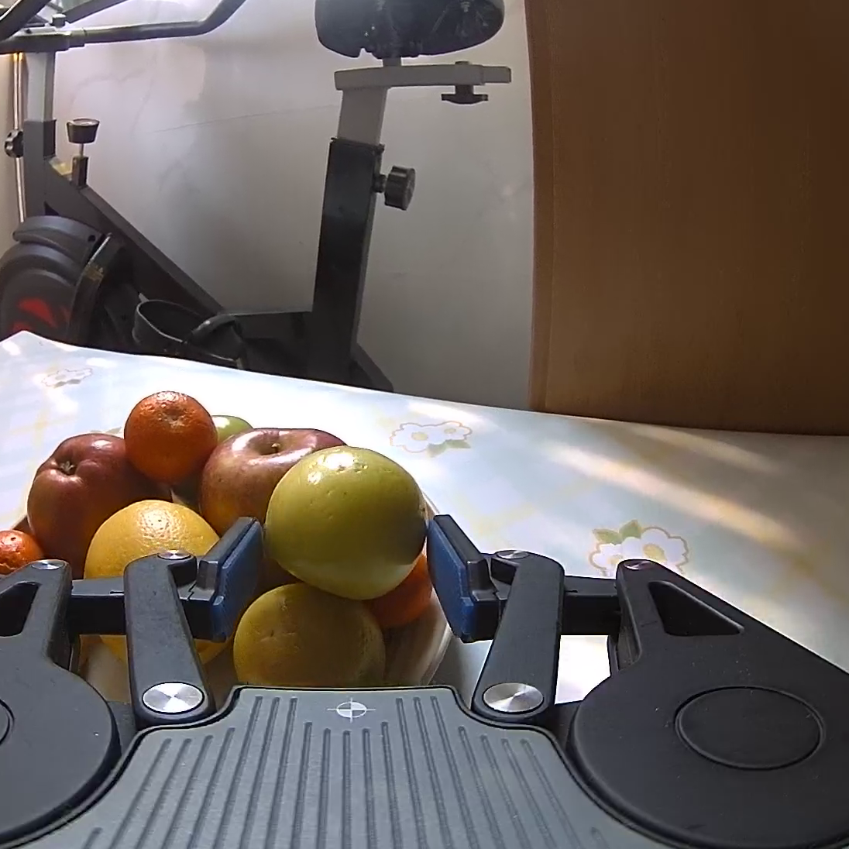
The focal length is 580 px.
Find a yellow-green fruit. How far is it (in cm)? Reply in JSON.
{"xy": [300, 636], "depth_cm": 15.0}
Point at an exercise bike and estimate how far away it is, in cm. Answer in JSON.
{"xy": [80, 276], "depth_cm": 85.9}
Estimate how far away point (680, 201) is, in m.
0.275
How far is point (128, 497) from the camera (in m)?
0.218
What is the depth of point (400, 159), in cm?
91.6
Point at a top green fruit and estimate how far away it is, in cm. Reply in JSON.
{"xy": [347, 517], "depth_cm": 13.0}
